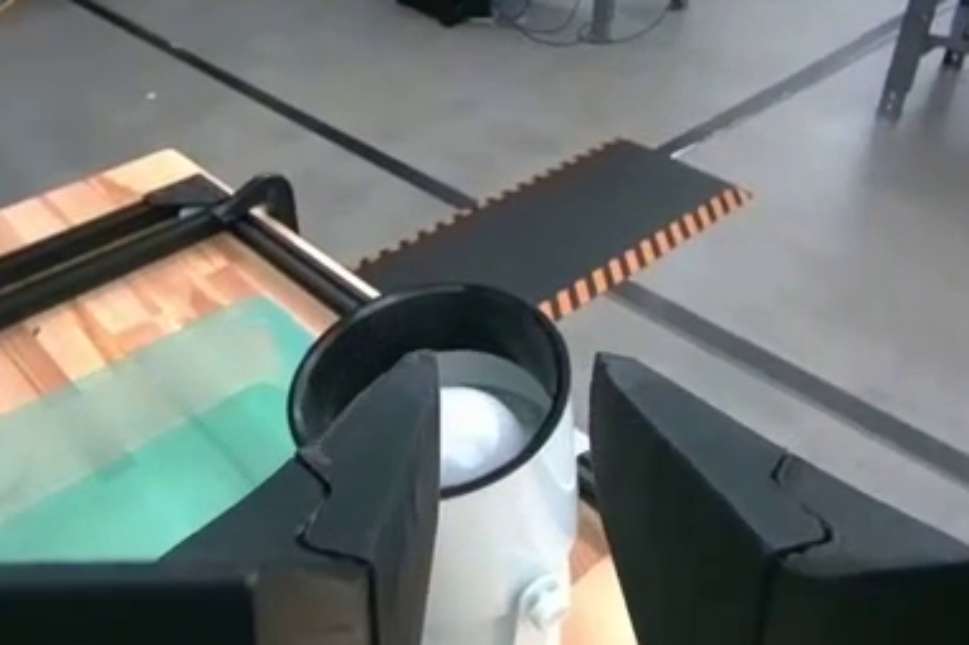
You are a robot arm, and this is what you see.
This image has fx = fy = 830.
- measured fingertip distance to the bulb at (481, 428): 20 cm
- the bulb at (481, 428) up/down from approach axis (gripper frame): down by 11 cm
